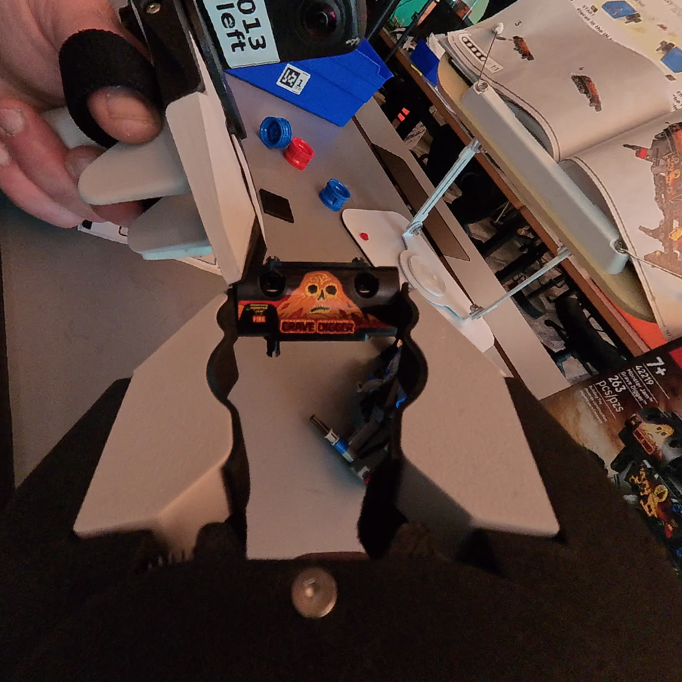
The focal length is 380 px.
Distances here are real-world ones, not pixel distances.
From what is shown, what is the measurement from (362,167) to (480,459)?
1.863 ft

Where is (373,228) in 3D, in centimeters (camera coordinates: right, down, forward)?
(3.8, -14.0, 46.9)

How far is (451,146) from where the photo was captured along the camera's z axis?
6.745ft

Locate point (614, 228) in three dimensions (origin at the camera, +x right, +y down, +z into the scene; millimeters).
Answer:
(218, -91, 318)

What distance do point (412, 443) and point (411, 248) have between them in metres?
0.450

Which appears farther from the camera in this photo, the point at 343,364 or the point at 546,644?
the point at 343,364

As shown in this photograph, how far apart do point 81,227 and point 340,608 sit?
25.1 cm

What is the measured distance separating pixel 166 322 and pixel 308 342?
0.349ft

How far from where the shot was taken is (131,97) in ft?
0.419

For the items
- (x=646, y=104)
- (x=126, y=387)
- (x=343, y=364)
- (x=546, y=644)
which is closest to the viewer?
(x=546, y=644)

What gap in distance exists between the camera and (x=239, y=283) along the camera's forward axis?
0.414 feet

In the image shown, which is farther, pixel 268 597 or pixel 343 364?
pixel 343 364

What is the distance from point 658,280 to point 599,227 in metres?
0.061

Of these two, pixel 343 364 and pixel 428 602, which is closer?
pixel 428 602

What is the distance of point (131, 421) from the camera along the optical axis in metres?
0.076

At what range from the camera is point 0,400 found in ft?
0.470

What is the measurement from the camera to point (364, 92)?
1.835ft

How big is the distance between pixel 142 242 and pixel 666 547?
0.393 m

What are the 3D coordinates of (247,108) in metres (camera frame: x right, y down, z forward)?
(-0.114, -0.279, 0.440)

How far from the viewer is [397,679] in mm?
44

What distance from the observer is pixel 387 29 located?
7.241 feet

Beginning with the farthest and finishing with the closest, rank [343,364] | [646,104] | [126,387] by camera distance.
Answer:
[646,104]
[343,364]
[126,387]

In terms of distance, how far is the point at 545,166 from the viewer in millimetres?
330
